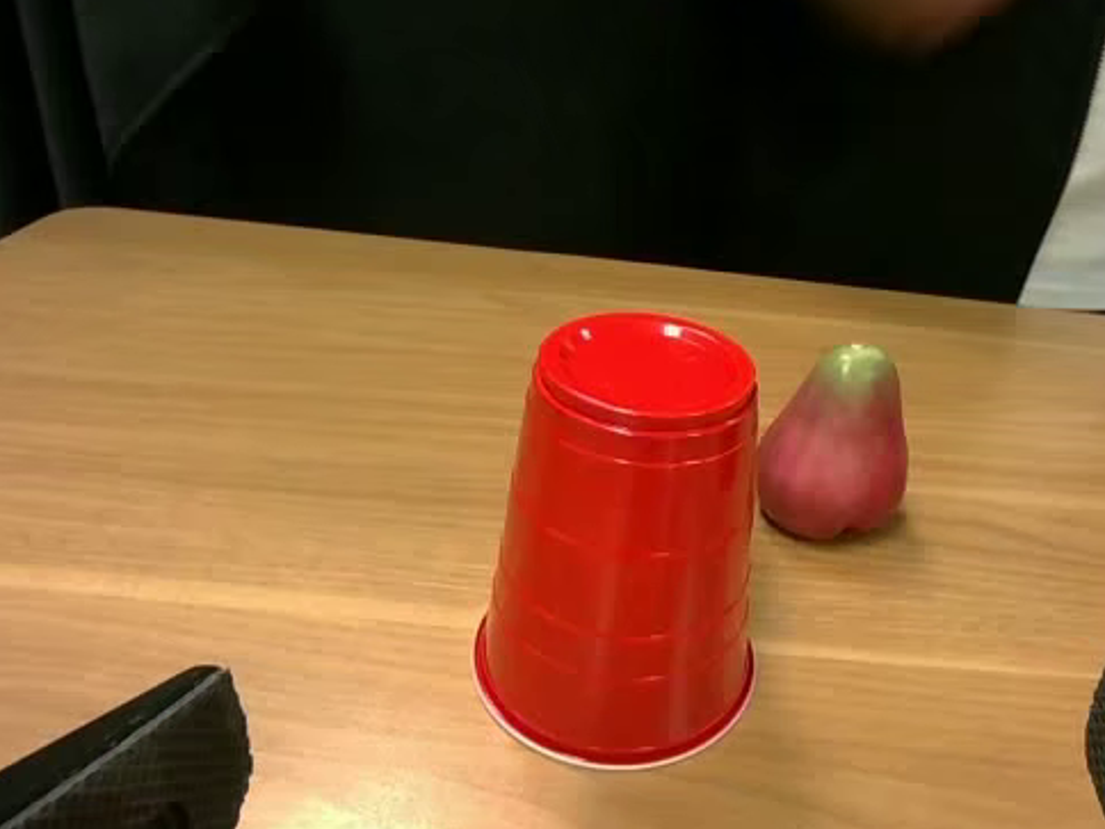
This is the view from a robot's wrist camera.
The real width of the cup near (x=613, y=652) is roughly 70 mm.
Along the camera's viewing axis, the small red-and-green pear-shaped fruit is 342 mm out.
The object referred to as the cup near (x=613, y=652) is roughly 134 mm long.
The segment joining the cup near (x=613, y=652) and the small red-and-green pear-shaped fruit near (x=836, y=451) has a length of 131 mm.
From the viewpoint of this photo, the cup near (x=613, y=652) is 253 mm away.
